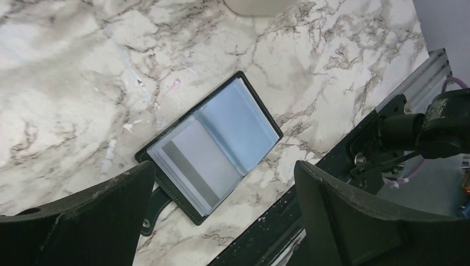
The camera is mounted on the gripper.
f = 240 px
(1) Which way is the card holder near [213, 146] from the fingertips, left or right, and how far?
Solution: Left 0.7 inches.
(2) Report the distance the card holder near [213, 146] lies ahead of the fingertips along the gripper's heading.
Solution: 3.2 inches.
